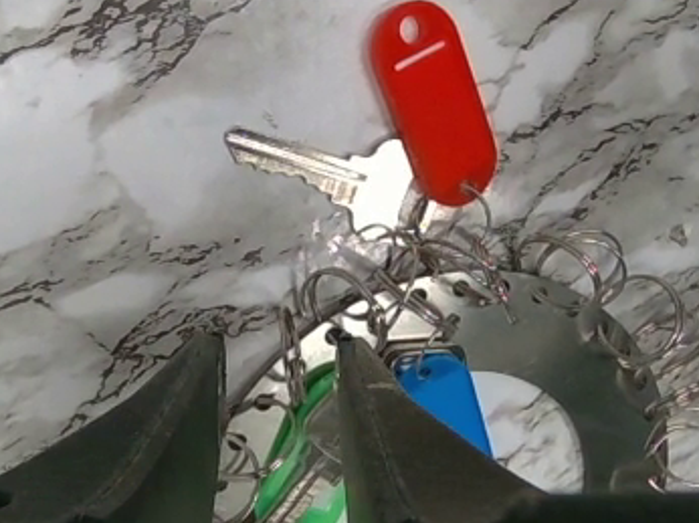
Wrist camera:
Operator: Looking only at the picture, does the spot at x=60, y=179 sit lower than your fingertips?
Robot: No
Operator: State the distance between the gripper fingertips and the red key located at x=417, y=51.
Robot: Around 7.5 cm
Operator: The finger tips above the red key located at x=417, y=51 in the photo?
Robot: No
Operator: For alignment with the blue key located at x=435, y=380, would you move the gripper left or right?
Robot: Right
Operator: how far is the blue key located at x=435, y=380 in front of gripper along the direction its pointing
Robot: Around 1.9 cm
